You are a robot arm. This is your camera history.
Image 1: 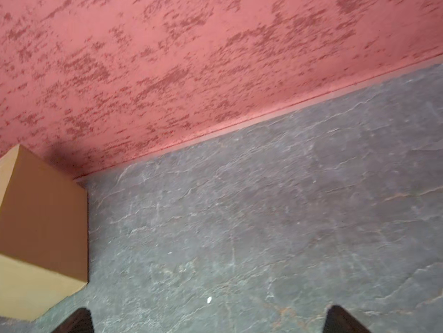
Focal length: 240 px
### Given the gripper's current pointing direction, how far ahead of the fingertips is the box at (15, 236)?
9 inches

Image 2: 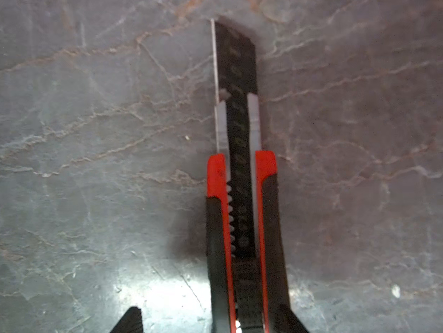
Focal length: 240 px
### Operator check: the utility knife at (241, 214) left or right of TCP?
right

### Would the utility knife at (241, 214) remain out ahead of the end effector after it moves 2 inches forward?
no

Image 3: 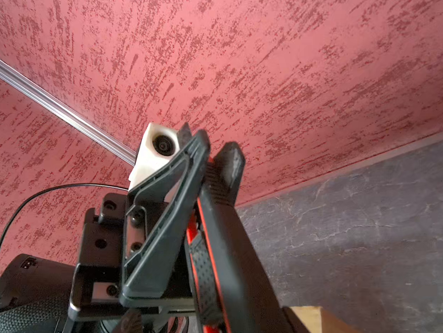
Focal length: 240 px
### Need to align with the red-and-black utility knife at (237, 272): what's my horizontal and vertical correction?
right: 0 inches, up: 1 inch

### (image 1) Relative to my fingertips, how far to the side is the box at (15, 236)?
left: 11 inches

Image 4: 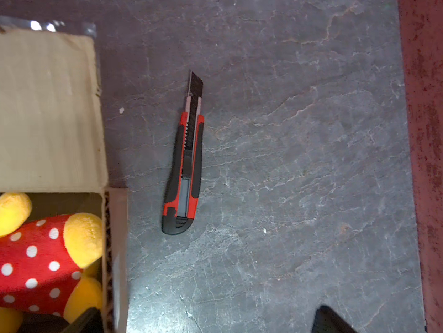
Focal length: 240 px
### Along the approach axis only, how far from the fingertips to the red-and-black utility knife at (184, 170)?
8 inches

